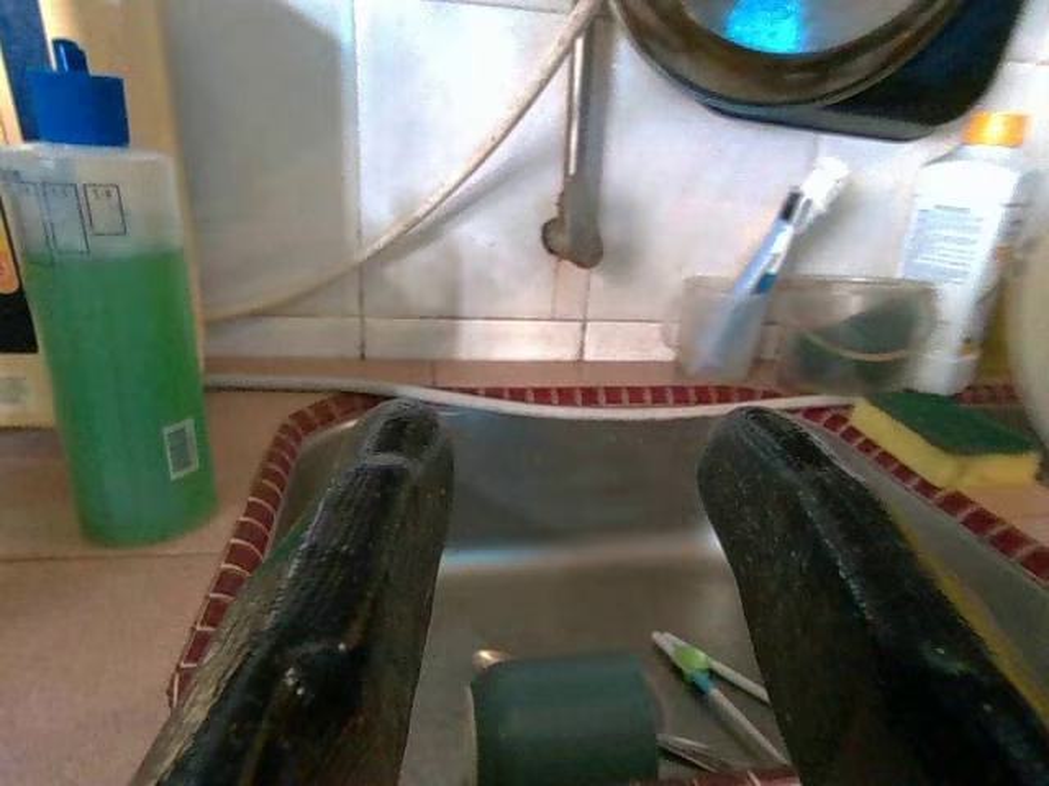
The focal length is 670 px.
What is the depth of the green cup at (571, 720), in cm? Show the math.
Actual size ≈ 9.5 cm
Endpoints: (475, 725), (659, 717)
Size in the image = sqrt((659 - 475)^2 + (725 - 717)^2) = 184 px
Distance = focal length * actual size / size in the image = 670 * 9.5 / 184 = 34.6 cm
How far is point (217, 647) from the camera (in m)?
0.06
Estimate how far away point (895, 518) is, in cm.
7.2
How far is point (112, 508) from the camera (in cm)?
29.7
